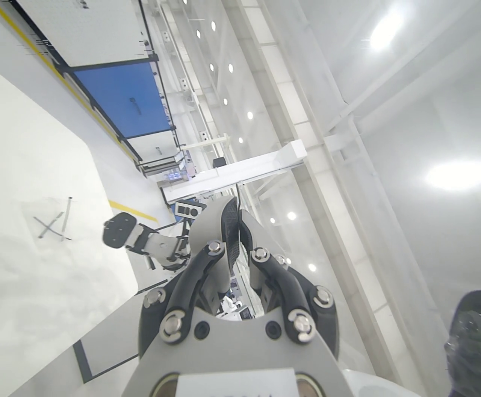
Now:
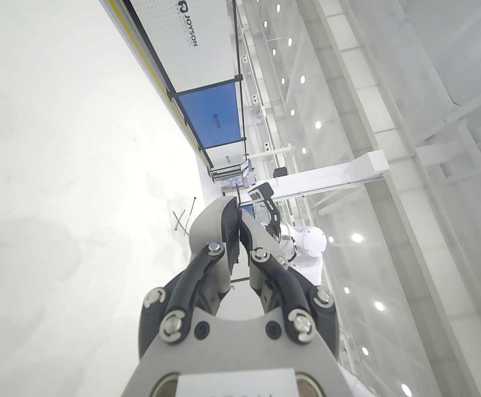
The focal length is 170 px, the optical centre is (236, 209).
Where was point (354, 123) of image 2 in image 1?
[278, 114]
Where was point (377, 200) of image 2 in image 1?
[300, 182]
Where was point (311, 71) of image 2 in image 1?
[237, 61]
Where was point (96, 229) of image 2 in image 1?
out of view
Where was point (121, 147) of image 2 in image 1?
out of view
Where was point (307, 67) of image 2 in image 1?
[233, 56]
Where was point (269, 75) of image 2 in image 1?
[197, 59]
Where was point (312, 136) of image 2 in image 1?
[246, 126]
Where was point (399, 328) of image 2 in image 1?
[327, 284]
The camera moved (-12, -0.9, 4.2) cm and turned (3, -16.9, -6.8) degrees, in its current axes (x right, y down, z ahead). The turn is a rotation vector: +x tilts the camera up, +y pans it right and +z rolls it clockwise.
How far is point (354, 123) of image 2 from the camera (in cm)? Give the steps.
In image 1: (278, 114)
Lens distortion: small
Without the rotation = (278, 114) rotated by (-3, 16.9, 6.8) degrees = (347, 123)
Shift in x = 347 - 354 = -7 px, too small to triangulate
Depth by eye: about 318.2 cm
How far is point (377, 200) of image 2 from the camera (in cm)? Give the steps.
In image 1: (300, 182)
Lens distortion: small
Without the rotation = (300, 182) rotated by (-3, 16.9, 6.8) degrees = (369, 199)
Shift in x = 369 - 377 = -8 px, too small to triangulate
Depth by eye: about 287.9 cm
